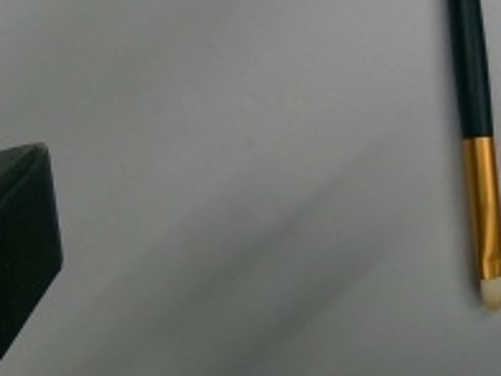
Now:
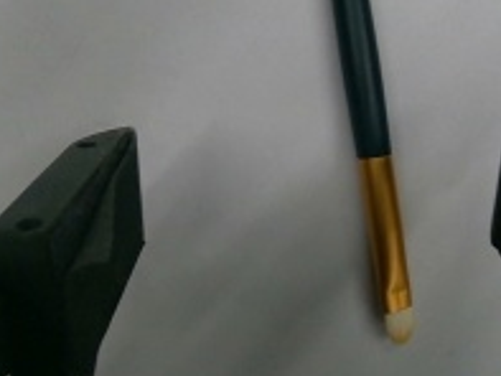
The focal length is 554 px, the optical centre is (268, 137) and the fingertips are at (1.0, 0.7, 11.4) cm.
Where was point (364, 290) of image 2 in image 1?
[462, 256]
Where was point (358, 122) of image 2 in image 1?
[465, 105]
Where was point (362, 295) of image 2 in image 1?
[459, 262]
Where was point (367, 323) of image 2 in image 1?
[463, 288]
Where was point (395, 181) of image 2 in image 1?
[496, 160]
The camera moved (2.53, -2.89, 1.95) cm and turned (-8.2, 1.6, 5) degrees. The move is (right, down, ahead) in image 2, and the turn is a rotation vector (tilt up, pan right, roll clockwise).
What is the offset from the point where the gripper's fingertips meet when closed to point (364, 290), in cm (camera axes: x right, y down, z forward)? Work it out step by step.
Match in image 1: (462, 256)
Lens distortion: small
With the camera's turn undone = (462, 256) rotated by (8.2, -1.6, -5) degrees = (447, 158)
Disparity in y = 158 - 290 = -132 px
Pixels from centre = 158 - 137 = 21 px
Depth = (focal length * move down - pixels from centre * move ahead) / disparity = (554 * (-2.89) - 21 * 1.95) / (-132) = (-1601.06 - 40.95) / (-132) = -1642.01 / (-132) = 12.4 cm
Right of the camera = (x - centre x) * depth / focal length = (364 - 268) * 12.4 / 554 = 2.1 cm
Down from the camera = (y - centre y) * depth / focal length = (290 - 137) * 12.4 / 554 = 3.4 cm
Offset = (right, down, depth) - fingertips = (2.1, 3.4, 12.4) - (1.0, 0.7, 11.4) = (1.1, 2.7, 1.0) cm
Between the fingers? no
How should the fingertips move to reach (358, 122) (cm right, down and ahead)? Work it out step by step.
Match in image 1: (465, 105)
Lens distortion: small
With the camera's turn undone = (465, 105) rotated by (8.2, -1.6, -5) degrees = (445, 8)
Disparity in y = 8 - 122 = -114 px
Pixels from centre = 8 - 137 = -129 px
Depth = (focal length * move down - pixels from centre * move ahead) / disparity = (554 * (-2.89) - (-129) * 1.95) / (-114) = (-1601.06 - (-251.55)) / (-114) = -1349.51 / (-114) = 11.8 cm
Right of the camera = (x - centre x) * depth / focal length = (358 - 268) * 11.8 / 554 = 1.9 cm
Down from the camera = (y - centre y) * depth / focal length = (122 - 137) * 11.8 / 554 = -0.3 cm
Offset = (right, down, depth) - fingertips = (1.9, -0.3, 11.8) - (1.0, 0.7, 11.4) = (0.9, -1.0, 0.4) cm
Between the fingers? maybe
